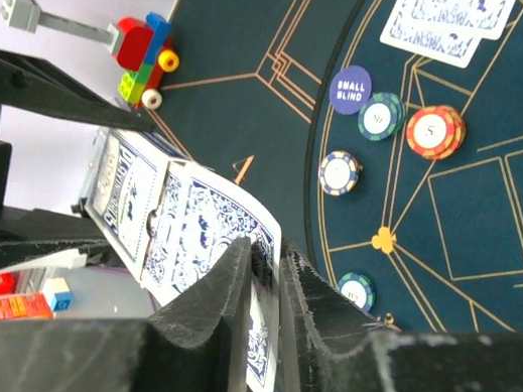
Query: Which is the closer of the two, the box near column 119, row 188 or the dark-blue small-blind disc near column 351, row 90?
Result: box
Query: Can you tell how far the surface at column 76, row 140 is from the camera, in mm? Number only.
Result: 782
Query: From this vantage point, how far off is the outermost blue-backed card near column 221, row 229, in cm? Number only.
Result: 17.0
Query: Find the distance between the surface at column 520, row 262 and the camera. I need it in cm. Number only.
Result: 32.6
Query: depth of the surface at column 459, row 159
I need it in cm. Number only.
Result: 35.8
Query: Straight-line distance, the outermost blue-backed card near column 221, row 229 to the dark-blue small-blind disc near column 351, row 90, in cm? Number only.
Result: 30.0
